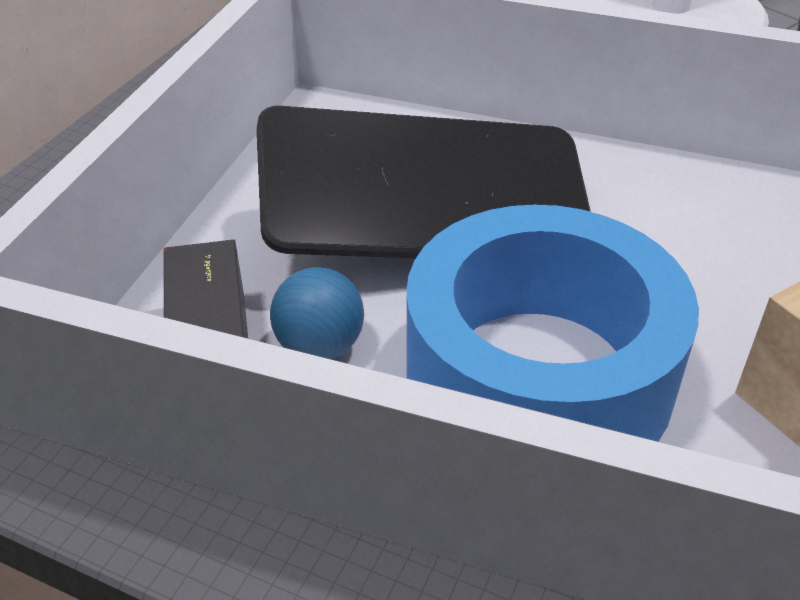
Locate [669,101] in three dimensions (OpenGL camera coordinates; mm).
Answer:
(145, 107, -503)

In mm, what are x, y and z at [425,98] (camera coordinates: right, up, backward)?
(15, 119, -553)

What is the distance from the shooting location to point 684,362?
34.4 centimetres

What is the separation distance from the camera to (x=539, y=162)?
462mm

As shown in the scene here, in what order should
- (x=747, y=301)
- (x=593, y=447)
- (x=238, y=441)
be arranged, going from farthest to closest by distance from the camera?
(x=747, y=301), (x=238, y=441), (x=593, y=447)

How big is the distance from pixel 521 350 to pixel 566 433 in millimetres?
127

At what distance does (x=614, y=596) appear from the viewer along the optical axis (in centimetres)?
31.6

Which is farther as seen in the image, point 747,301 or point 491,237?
point 747,301

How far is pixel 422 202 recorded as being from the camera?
43.3cm

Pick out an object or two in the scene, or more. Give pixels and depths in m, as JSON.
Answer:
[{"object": "ball", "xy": [317, 313], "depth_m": 0.375}, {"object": "phone", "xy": [399, 177], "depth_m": 0.436}]

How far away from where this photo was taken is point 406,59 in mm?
539

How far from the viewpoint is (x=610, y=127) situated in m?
0.525

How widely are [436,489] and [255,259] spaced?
0.605 ft

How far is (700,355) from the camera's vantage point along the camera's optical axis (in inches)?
15.91

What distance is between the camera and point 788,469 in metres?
0.359

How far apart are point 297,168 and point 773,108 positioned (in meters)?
0.253

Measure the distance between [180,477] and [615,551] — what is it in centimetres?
16.6

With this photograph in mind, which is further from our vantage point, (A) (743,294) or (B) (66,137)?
(B) (66,137)
